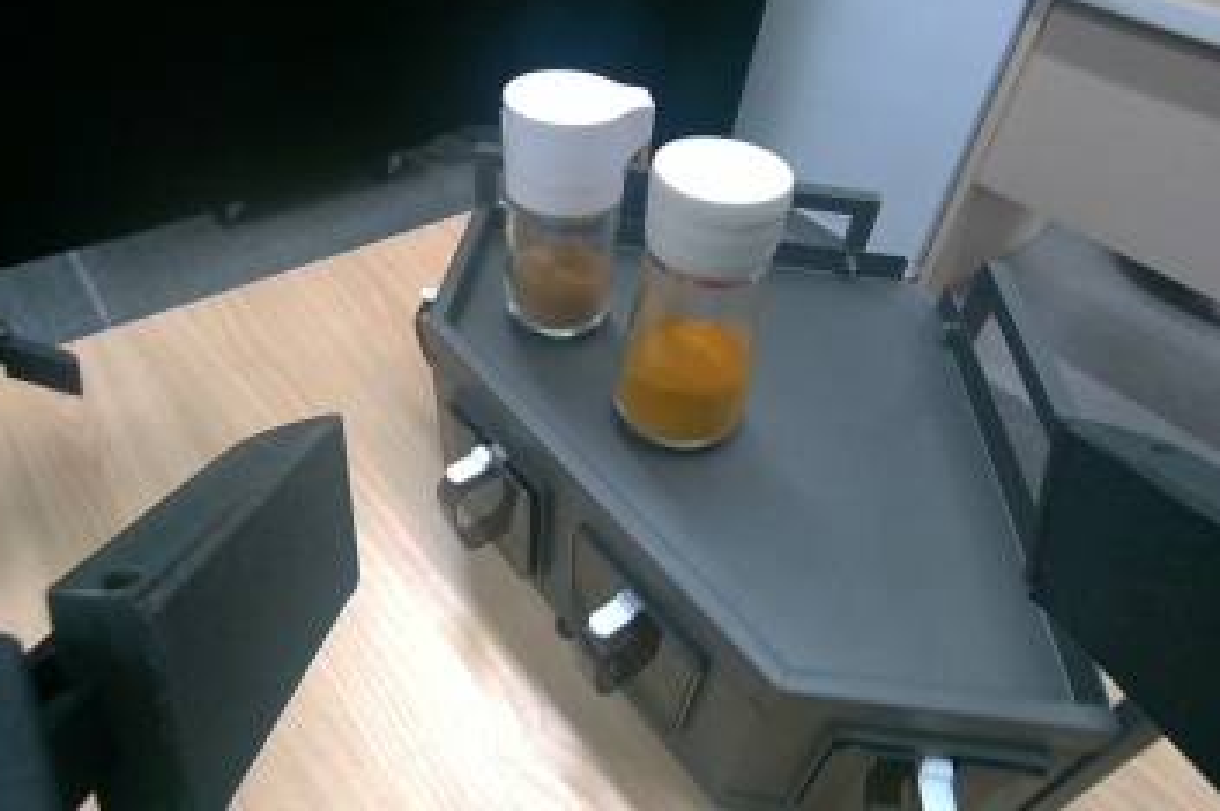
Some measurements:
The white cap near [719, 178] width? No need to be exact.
About 6cm, judging by the image.

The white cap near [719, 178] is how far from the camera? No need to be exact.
It's roughly 32cm from the lens.

